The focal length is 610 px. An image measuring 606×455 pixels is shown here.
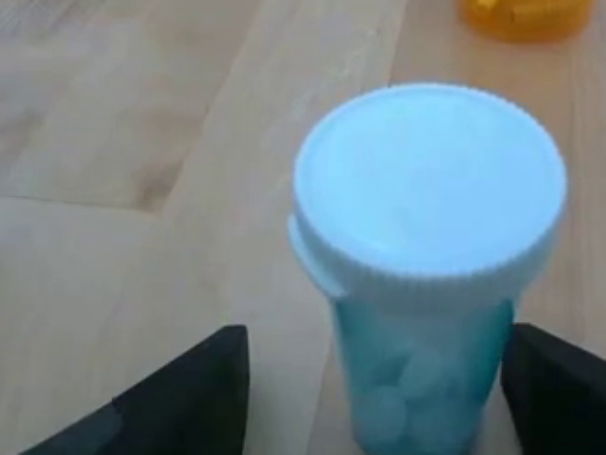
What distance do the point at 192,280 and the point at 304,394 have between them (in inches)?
1.17

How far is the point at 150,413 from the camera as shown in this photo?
0.07 metres

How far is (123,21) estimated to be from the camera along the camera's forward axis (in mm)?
160

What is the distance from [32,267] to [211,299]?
3.6cm

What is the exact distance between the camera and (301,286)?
0.11 m

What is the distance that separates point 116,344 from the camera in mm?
102

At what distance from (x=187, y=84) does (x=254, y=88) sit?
1.6 cm

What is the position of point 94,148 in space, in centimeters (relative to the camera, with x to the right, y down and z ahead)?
(-4.5, -1.7, 13.2)

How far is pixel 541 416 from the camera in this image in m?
0.09

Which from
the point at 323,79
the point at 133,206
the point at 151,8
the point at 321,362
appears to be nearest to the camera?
the point at 321,362

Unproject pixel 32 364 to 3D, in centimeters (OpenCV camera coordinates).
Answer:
(-4.5, 2.3, 10.1)

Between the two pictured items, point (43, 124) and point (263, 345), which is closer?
point (263, 345)

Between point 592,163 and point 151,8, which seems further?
point 151,8

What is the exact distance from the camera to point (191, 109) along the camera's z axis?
0.450ft

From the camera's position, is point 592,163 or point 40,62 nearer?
point 592,163

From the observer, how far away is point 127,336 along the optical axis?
102mm

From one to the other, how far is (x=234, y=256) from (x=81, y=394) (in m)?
0.04

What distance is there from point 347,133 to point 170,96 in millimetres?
88

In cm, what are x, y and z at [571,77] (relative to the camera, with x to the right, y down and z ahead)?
(6.6, -3.7, 14.7)

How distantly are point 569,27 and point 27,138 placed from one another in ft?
0.45

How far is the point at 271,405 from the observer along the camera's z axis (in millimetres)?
95

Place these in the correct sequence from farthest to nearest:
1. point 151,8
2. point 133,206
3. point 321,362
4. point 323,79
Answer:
1. point 151,8
2. point 323,79
3. point 133,206
4. point 321,362

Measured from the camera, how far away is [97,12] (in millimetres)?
164
